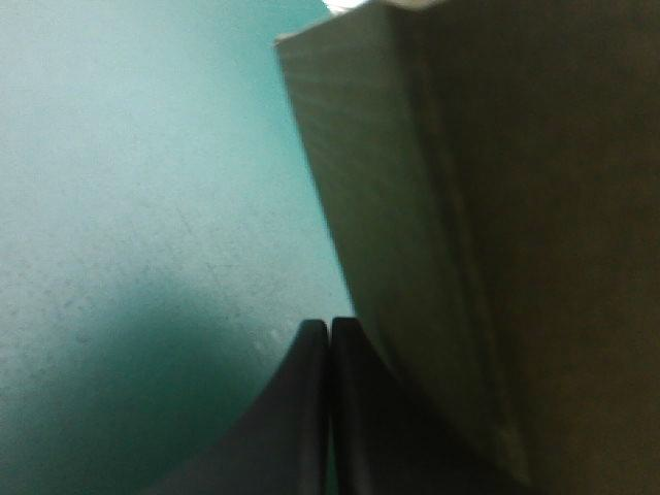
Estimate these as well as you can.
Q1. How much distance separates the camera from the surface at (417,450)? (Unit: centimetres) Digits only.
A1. 7

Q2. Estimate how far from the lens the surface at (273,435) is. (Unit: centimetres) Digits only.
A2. 7

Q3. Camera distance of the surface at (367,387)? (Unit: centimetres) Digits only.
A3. 9

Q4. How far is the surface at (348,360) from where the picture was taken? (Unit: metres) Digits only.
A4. 0.09

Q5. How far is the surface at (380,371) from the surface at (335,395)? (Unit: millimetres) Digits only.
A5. 13

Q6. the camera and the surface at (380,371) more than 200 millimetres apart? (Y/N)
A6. N.

